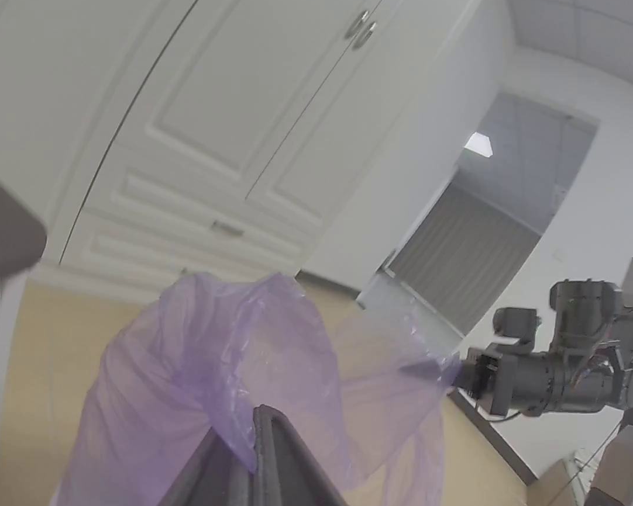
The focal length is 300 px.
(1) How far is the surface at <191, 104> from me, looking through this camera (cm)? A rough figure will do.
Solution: 60 cm
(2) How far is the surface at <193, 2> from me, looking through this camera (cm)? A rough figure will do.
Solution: 48 cm
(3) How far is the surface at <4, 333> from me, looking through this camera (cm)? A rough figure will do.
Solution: 18 cm
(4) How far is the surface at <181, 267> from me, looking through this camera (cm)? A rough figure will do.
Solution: 84 cm
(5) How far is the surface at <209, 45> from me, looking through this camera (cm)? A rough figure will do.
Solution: 55 cm
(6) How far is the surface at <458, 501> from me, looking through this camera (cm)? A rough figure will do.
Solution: 107 cm
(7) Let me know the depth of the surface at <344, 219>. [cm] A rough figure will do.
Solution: 211 cm
